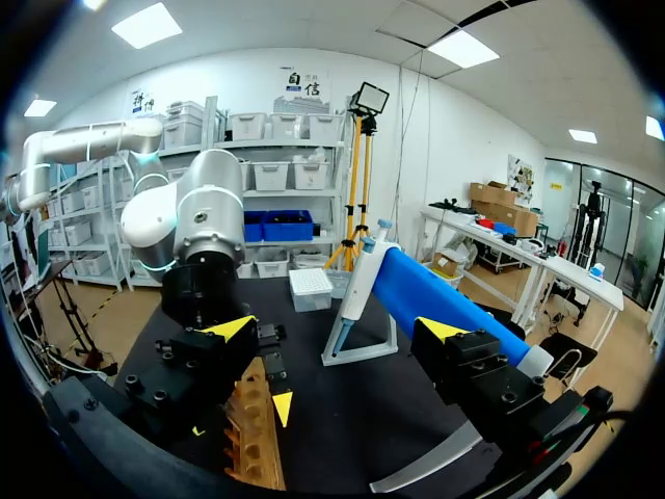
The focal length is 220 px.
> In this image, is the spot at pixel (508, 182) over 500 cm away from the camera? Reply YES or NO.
NO.
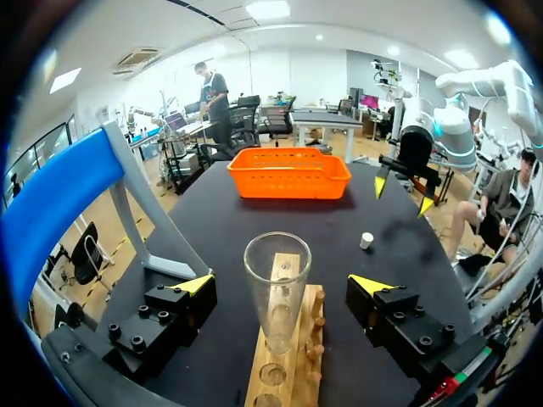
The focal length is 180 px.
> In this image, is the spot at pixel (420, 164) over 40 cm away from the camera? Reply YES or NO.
NO.
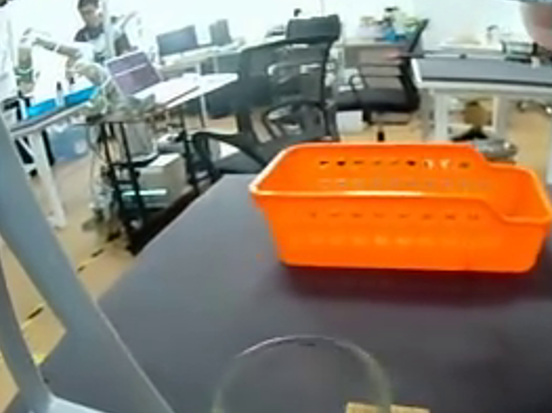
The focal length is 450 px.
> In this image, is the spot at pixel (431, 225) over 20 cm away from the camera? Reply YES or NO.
YES.
